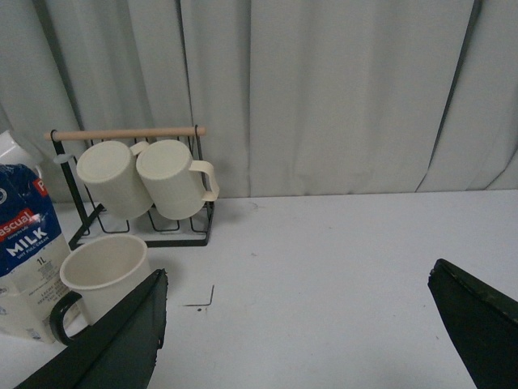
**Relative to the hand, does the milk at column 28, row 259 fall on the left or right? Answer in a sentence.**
In the photo, the milk at column 28, row 259 is found to the left of the gripper.

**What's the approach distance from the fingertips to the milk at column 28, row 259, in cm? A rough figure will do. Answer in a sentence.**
The fingertips would come level with the milk at column 28, row 259 after a forward move of 17 centimeters.

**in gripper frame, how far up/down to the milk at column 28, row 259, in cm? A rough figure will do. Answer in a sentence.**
The up/down move of the end effector in its own frame that lines it up with the milk at column 28, row 259 is 15 centimeters down.

